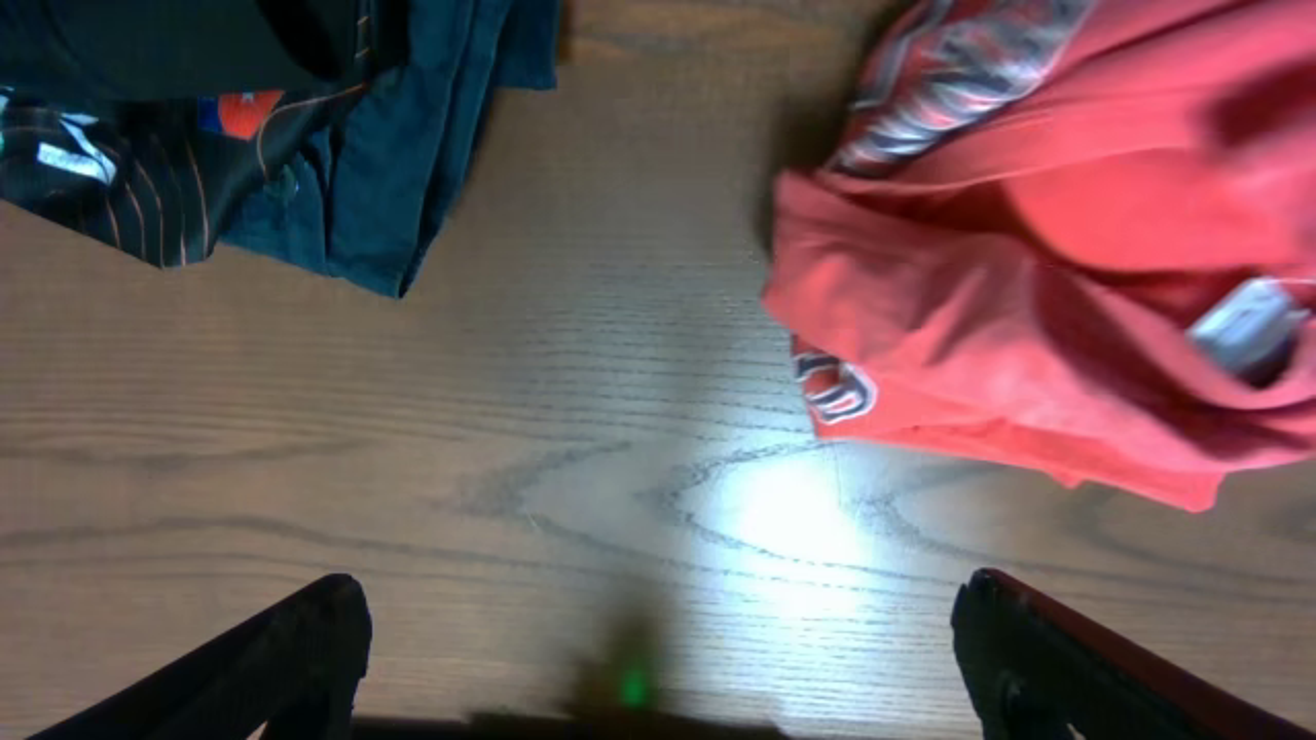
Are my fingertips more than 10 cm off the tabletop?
Yep
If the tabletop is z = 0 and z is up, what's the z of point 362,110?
It's 6 cm up.
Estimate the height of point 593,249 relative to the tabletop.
Its height is 0 cm.
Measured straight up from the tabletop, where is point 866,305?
It's 7 cm up.
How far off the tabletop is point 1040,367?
It's 9 cm up.
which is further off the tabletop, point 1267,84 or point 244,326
It's point 1267,84.
